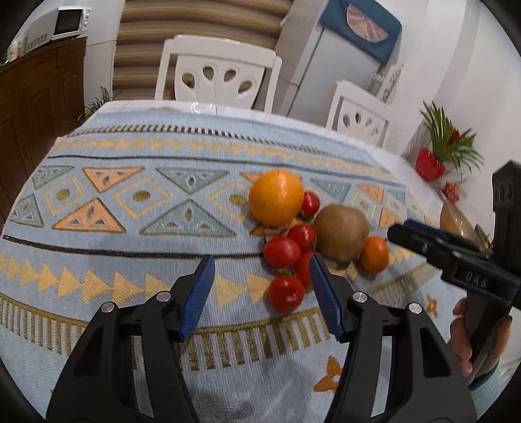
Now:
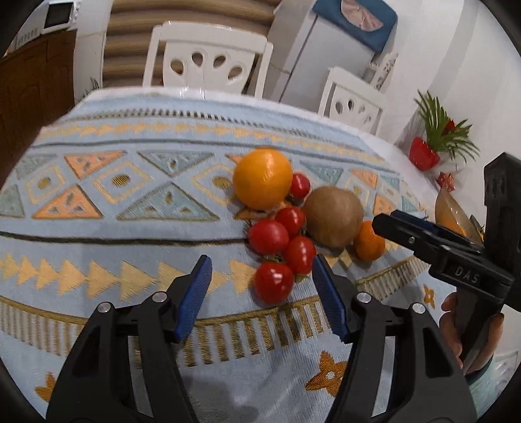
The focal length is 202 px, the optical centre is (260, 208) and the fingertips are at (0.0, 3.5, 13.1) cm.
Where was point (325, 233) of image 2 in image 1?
[333, 250]
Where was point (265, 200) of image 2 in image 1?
[279, 219]
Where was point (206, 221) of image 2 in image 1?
[224, 237]
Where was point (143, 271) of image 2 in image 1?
[166, 282]
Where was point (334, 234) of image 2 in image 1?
[342, 249]
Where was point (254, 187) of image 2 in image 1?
[269, 207]
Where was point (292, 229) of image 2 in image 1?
[303, 244]
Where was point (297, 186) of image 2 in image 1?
[307, 204]
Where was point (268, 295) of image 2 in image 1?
[281, 305]
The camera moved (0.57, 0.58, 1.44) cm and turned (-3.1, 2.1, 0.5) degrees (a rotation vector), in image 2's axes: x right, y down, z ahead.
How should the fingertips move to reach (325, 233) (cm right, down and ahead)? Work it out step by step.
Match in image 1: (333, 250)
Lens distortion: small
Corrected for the turn = (333, 250) rotated by (3.1, -2.1, -0.5) degrees = (324, 238)
Parallax in y = 238 - 233 = 5 px, too small to triangulate
Depth ~ 16.6 cm
Right of the camera ~ 5.6 cm
Down from the camera ~ 2.1 cm
From the fingertips = (right, down, depth) - fingertips = (5.6, 2.1, 16.6) - (0.0, 3.5, 13.1) = (5.6, -1.4, 3.5) cm
Between the fingers? no
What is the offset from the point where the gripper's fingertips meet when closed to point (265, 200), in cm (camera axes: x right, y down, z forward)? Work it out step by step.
Match in image 1: (279, 219)
Lens distortion: small
Corrected for the turn = (279, 219) rotated by (3.1, -2.1, -0.5) degrees = (272, 208)
Parallax in y = 208 - 200 = 8 px, too small to triangulate
Depth ~ 16.6 cm
Right of the camera = (x - centre x) * depth / focal length = (265 - 260) * 16.6 / 202 = 0.4 cm
Down from the camera = (y - centre y) * depth / focal length = (200 - 208) * 16.6 / 202 = -0.7 cm
From the fingertips = (right, down, depth) - fingertips = (0.4, -0.7, 16.6) - (0.0, 3.5, 13.1) = (0.4, -4.2, 3.5) cm
Between the fingers? no
